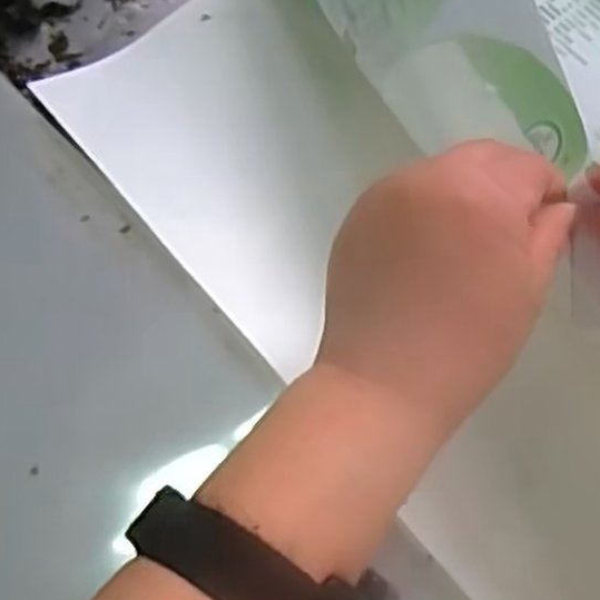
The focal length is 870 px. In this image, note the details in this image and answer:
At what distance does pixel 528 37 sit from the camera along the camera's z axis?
1.219 feet

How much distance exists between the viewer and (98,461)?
448 millimetres

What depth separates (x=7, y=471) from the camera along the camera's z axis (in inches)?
17.54

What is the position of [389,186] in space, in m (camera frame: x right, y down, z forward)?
(0.032, -0.040, 0.301)

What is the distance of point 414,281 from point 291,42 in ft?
1.011

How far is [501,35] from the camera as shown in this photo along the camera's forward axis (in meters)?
0.379

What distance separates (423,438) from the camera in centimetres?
28.0

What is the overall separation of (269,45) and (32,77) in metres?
0.146

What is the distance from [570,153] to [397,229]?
109 mm

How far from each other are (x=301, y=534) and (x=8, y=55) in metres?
0.415

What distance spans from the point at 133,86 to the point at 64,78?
4.0cm

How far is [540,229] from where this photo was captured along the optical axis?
31.5 cm

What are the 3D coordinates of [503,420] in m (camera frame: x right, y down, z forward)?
(0.104, 0.060, 0.438)

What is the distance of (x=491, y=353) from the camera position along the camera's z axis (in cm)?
28.8

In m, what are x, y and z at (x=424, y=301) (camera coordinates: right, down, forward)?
(0.040, 0.000, 0.278)

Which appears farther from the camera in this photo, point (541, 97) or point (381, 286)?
point (541, 97)

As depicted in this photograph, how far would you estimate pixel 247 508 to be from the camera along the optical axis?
0.856ft

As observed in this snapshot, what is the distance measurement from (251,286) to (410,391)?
0.666 ft

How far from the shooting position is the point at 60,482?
1.458 ft
